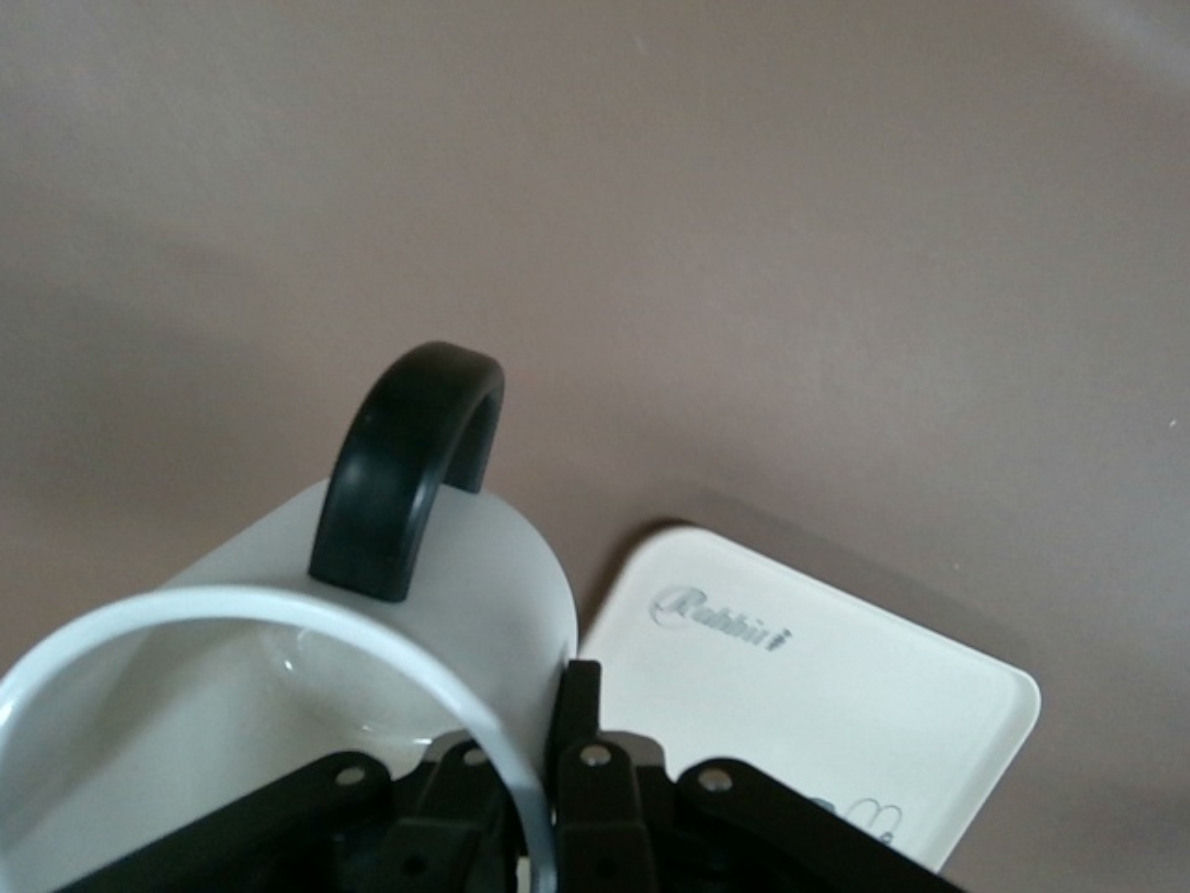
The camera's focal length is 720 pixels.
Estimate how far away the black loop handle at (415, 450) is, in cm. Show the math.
True size ~ 4.5 cm
Edges: (368, 594), (450, 345)
Size in the image = sqrt((450 - 368)**2 + (594 - 345)**2) = 262 px
Distance = focal length * true size / size in the image = 720 * 4.5 / 262 = 12.4 cm
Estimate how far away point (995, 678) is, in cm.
45.7
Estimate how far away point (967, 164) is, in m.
0.369
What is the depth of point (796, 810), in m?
0.103
